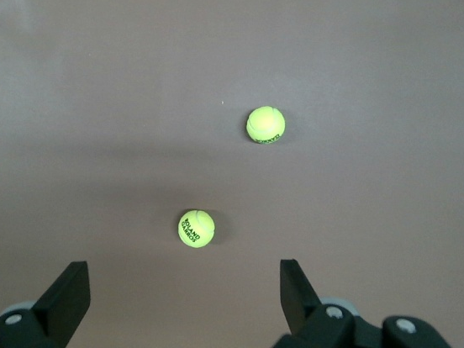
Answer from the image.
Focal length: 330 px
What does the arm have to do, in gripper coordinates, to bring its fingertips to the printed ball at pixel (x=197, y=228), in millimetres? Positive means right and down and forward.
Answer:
(-2, 135, 413)
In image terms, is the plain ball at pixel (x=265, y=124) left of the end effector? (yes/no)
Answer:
No.
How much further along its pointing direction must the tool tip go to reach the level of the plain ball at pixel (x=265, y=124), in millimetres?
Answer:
409
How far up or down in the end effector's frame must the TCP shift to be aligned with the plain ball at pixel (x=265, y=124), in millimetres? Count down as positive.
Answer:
-52
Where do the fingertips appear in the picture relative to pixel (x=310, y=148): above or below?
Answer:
Below.
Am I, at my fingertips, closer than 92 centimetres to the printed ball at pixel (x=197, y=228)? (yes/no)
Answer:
Yes.
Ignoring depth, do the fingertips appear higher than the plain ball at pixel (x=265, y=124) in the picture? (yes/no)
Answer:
No.
